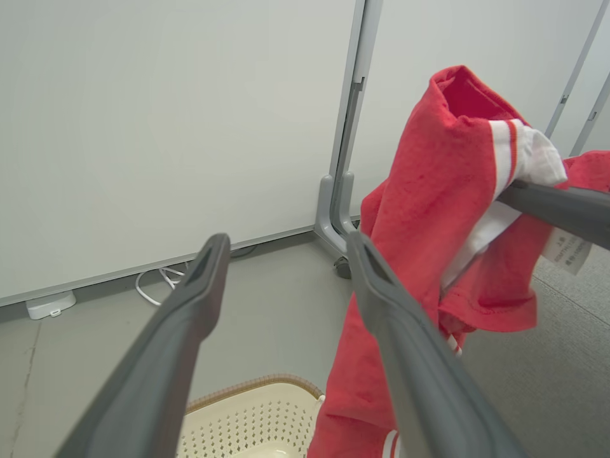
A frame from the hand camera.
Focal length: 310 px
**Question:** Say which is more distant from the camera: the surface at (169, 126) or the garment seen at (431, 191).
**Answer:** the surface at (169, 126)

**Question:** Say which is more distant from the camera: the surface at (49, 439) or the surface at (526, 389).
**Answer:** the surface at (49, 439)

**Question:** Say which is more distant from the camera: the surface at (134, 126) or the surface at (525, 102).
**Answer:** the surface at (525, 102)

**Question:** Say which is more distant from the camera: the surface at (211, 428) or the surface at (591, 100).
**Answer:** the surface at (591, 100)

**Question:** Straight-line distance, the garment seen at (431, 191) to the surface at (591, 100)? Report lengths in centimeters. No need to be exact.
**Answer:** 157 cm

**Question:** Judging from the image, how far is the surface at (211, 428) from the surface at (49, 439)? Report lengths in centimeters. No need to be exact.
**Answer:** 29 cm

